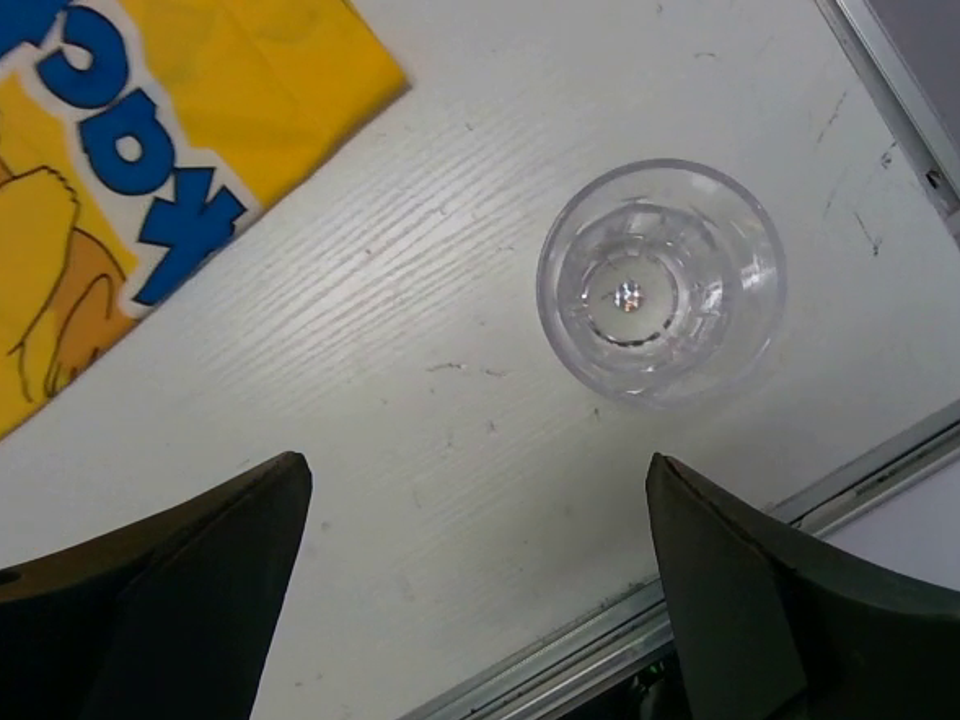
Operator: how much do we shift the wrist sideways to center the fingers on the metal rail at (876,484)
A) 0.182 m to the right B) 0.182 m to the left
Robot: A
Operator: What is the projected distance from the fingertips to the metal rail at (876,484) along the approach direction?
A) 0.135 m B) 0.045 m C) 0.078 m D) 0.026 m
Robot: C
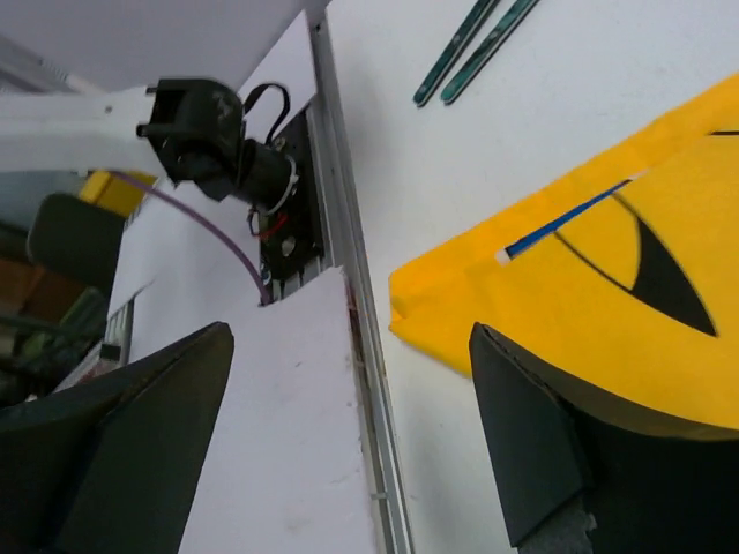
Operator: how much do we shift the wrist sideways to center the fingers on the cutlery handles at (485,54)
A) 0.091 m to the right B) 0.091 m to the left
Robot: A
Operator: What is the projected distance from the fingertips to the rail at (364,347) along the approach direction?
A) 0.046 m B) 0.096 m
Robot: B
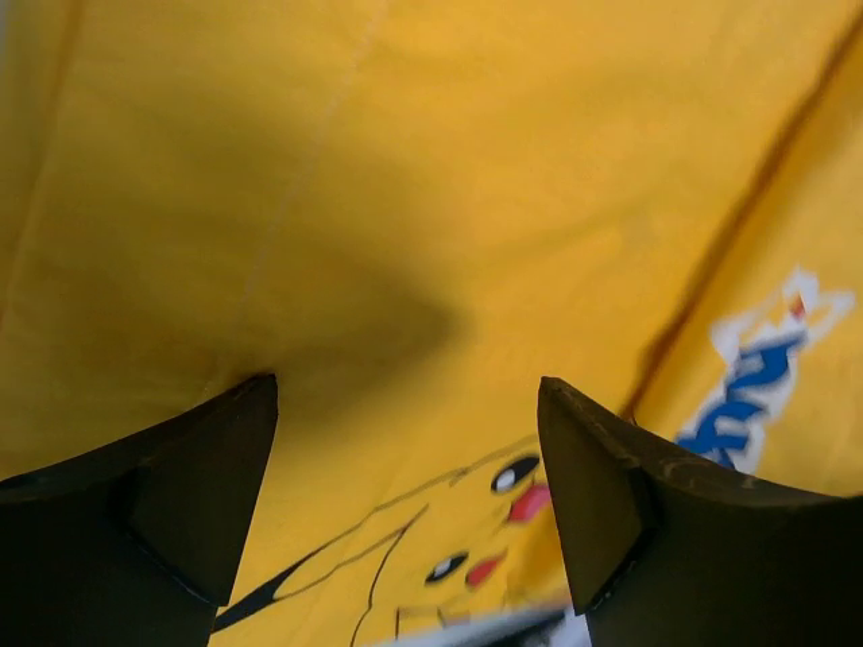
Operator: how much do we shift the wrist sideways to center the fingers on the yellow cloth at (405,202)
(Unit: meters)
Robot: 0.001 m to the right
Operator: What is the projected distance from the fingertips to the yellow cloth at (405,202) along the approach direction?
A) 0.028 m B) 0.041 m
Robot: A
